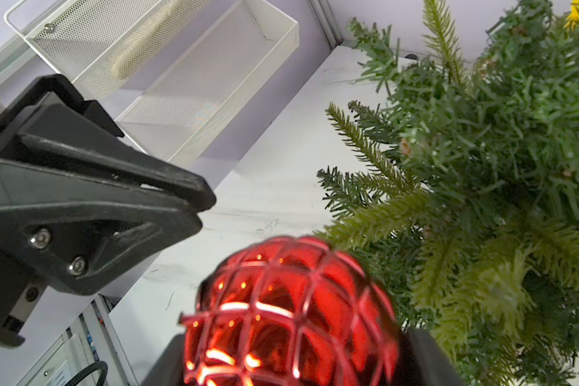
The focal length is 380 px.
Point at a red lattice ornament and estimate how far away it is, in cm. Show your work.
Location: (293, 335)
Endpoints: (184, 362), (398, 357)
Size in pixels = √((398 - 184)² + (362 - 357)²) = 214 px
Actual size ≈ 4.2 cm
Distance = focal length · actual size / size in pixels = 380 · 4.2 / 214 = 7.5 cm
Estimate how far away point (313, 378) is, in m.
0.066
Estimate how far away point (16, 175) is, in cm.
13.9
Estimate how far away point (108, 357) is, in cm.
63.7
